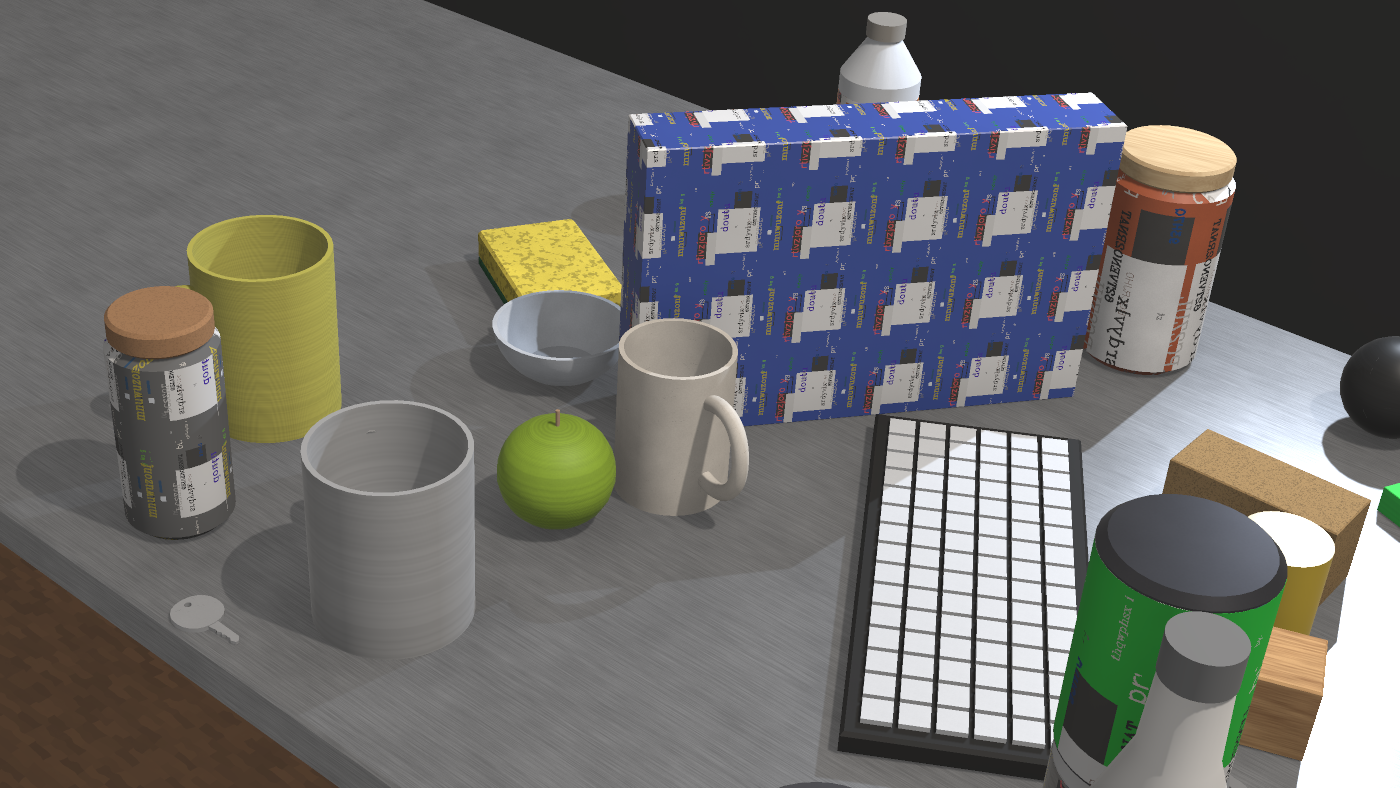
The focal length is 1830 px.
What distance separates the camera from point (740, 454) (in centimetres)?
102.6

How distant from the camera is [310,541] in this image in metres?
0.942

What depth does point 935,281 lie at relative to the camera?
1.140 m

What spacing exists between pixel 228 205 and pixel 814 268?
0.507m

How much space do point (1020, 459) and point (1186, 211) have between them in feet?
0.668

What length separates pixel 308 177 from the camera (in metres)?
1.427

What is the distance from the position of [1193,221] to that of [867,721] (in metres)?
0.449

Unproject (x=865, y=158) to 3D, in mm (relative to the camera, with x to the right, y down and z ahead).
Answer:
(98, -139, 1080)

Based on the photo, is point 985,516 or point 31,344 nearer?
point 985,516

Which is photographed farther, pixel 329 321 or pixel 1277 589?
pixel 329 321

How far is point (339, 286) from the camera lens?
1285mm

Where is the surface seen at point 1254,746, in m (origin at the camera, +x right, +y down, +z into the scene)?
(0.284, 0.181, 0.935)

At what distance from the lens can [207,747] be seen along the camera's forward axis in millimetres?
2040

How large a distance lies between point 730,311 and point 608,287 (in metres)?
0.162

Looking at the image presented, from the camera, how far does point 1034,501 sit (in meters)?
1.083

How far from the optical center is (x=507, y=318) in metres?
1.208

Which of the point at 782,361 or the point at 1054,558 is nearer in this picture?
the point at 1054,558
